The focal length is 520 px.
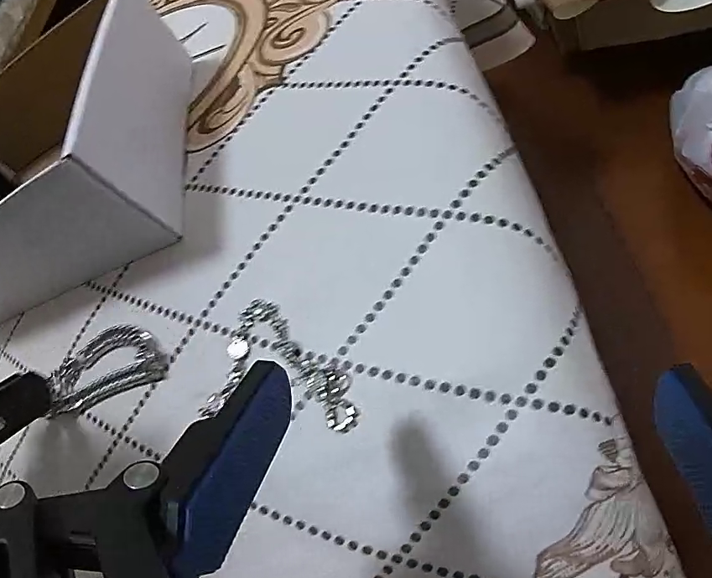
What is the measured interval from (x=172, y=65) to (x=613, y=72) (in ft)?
2.140

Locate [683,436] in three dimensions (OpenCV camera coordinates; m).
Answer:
(0.061, 0.031, 0.083)

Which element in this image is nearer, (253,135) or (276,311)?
(276,311)

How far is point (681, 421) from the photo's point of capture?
3.33 inches

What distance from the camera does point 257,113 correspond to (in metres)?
0.231

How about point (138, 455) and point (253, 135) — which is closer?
point (138, 455)

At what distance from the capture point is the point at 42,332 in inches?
9.66

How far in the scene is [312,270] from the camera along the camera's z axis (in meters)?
0.190

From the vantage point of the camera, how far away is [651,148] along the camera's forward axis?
58.6 centimetres

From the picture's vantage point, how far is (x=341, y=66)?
8.72 inches

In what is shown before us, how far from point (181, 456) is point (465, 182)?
134 mm

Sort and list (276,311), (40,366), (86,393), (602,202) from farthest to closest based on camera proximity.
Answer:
(602,202) → (40,366) → (86,393) → (276,311)

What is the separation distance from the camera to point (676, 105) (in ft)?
1.735

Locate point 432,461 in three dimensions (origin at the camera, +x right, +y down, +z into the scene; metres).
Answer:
(0.021, 0.053, 0.152)

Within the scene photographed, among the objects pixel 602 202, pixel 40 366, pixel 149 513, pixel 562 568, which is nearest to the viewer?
pixel 149 513

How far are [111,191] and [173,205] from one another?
0.041 m

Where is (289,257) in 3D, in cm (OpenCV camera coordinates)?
(-2.5, -1.1, 19.6)

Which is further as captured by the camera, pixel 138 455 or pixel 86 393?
pixel 86 393

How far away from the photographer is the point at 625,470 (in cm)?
13.2

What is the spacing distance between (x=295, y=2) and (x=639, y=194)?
510 mm

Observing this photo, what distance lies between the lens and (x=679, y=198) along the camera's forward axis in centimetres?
55.2

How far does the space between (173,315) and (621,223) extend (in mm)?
551

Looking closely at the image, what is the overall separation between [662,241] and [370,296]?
0.520 metres
